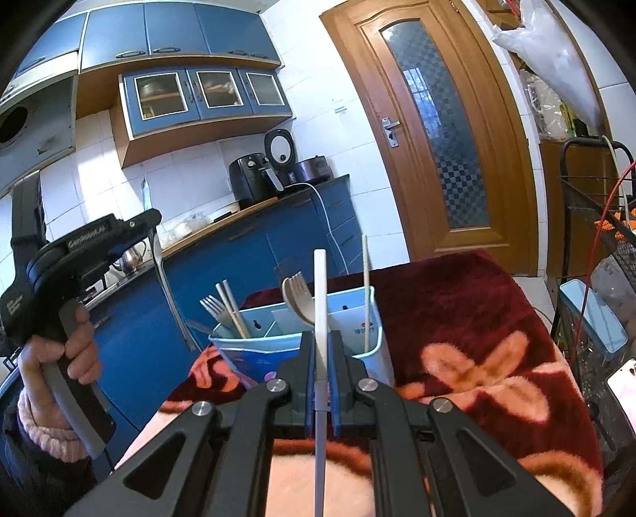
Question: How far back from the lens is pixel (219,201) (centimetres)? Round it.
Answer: It's 133 cm away.

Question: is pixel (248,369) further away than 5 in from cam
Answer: Yes.

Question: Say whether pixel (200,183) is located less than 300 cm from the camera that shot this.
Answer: Yes.

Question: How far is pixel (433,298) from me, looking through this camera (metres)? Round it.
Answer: 0.36 m from the camera.

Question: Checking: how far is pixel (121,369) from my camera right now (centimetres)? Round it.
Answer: 51 cm, roughly.

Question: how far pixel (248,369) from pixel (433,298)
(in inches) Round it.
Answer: Roughly 11 in in a straight line.

